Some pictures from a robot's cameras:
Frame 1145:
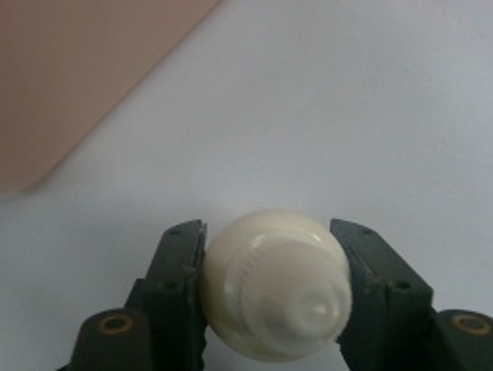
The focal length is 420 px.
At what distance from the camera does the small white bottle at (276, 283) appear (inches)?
Approx. 2.9 inches.

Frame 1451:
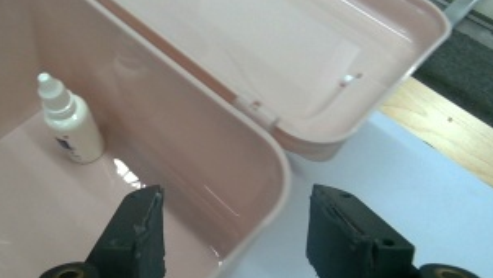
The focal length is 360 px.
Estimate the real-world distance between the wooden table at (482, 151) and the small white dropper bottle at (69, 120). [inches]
Approx. 14.0 inches.

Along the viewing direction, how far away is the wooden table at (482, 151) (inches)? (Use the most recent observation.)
Approx. 12.7 inches.

